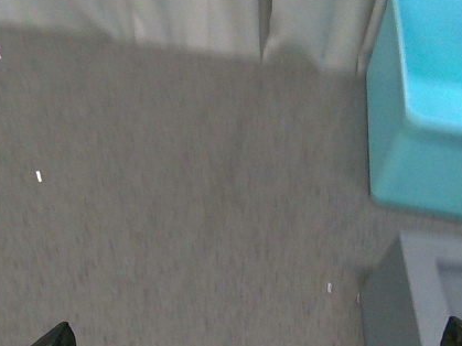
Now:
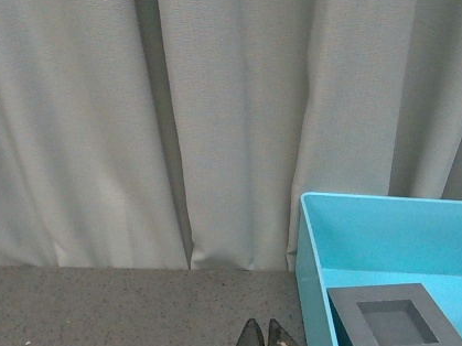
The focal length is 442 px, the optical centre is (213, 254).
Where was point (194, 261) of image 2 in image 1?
[268, 47]
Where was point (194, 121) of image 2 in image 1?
out of view
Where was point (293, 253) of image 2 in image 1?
[368, 53]
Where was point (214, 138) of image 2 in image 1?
out of view
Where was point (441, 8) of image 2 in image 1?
out of view
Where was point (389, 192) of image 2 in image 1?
out of view
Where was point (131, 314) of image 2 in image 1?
[204, 87]
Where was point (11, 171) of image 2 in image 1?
out of view
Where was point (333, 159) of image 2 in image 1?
out of view
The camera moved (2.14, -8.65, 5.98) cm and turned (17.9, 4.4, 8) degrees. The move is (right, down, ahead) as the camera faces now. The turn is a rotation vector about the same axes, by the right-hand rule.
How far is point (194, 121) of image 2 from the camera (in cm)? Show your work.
In image 1: out of view, so can't triangulate
Depth by eye ≈ 40.1 cm
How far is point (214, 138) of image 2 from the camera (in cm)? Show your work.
In image 1: out of view, so can't triangulate
Depth by eye ≈ 41.4 cm
